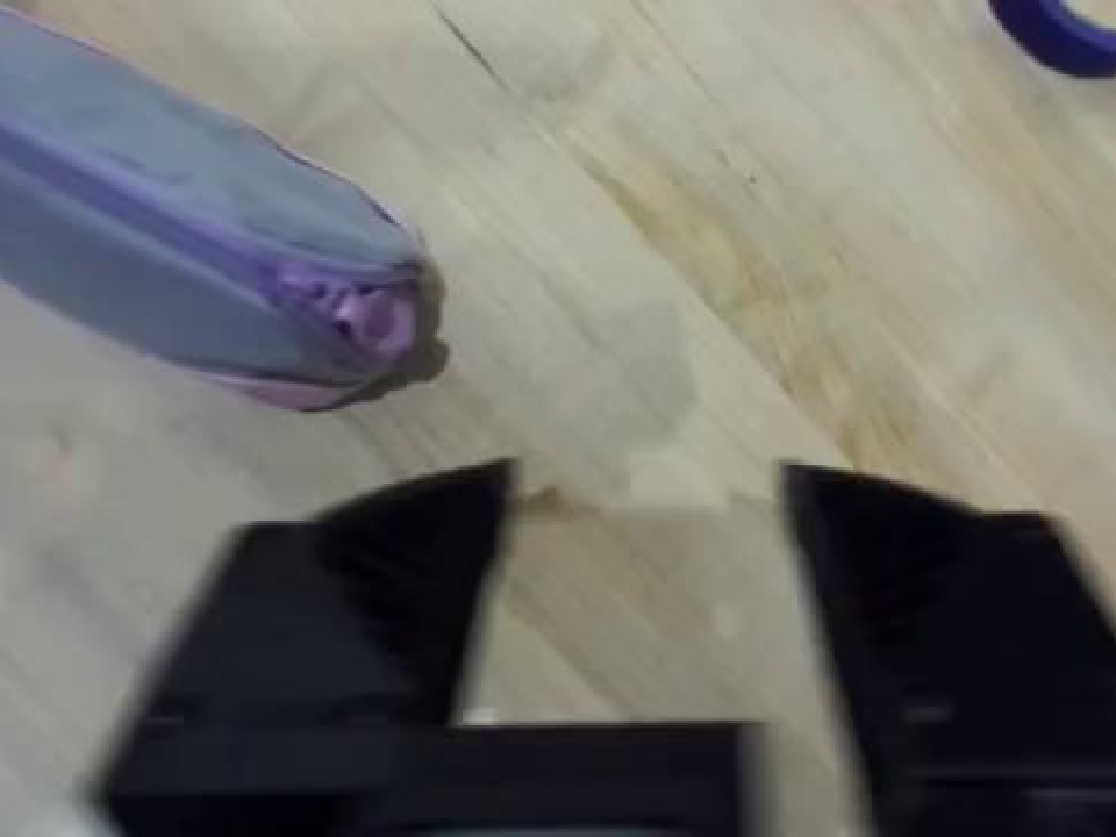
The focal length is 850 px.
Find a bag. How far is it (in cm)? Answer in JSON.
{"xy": [115, 196], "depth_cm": 22.7}
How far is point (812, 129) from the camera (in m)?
0.36
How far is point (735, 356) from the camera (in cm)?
34.7
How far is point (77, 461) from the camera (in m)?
0.30
